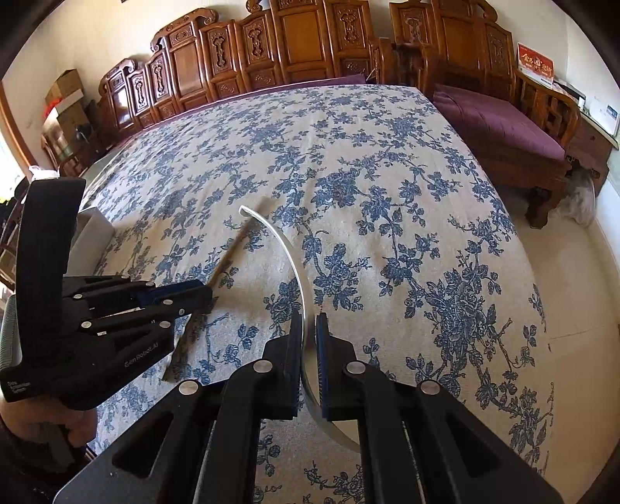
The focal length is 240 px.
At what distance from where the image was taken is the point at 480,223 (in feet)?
0.626

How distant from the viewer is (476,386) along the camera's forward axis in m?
0.116

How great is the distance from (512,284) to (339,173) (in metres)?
0.217

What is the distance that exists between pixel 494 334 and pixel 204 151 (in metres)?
0.477

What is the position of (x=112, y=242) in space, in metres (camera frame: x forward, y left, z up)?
(0.277, 0.305, 0.030)

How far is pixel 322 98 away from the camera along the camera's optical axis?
0.439m

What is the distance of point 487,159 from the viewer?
562 mm

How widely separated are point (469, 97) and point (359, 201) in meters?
0.938

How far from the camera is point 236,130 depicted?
1.315ft

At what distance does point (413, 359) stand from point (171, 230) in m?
0.284

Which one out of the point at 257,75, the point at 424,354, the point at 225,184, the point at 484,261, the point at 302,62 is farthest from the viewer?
the point at 257,75

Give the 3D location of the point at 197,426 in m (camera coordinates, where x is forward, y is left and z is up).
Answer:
(0.055, 0.035, -0.051)

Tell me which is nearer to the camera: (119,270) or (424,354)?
(424,354)

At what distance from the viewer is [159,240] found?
0.251 metres

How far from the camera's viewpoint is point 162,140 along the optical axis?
49.9 centimetres

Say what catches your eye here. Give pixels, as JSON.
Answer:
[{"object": "chairs", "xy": [302, 43]}, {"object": "cushion", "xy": [500, 120]}]

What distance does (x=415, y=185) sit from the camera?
0.232m

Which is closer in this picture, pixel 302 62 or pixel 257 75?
pixel 302 62
